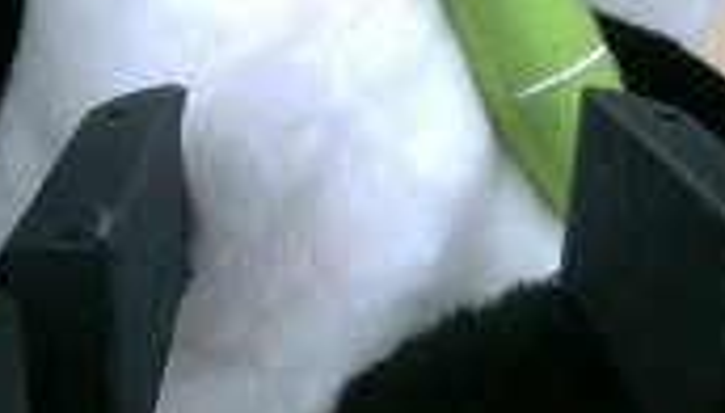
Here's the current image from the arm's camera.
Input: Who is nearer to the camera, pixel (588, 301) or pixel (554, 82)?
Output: Pixel (588, 301), by the look of it.
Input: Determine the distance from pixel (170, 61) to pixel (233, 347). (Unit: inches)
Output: Estimated: 1.5 in.
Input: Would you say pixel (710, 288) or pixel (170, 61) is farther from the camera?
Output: Pixel (170, 61) is the more distant one.
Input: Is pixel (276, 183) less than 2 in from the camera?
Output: no
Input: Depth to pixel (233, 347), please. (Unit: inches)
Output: It's about 4.7 in away.
